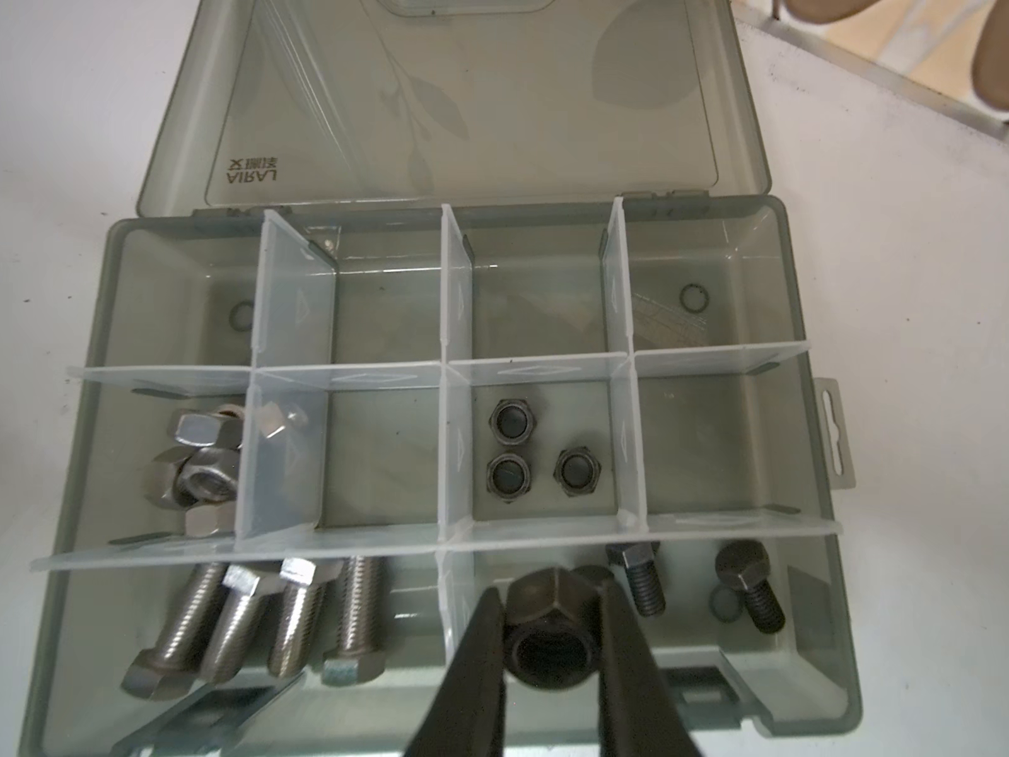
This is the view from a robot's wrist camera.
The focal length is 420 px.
[INFO] the silver nut located at 577,469 width across: 1 inch
[INFO] deeper object, the black nut located at 552,610 vs the silver nut located at 577,469: the silver nut
[INFO] spatial distance the black nut located at 552,610 to the silver nut located at 577,469: 5 inches
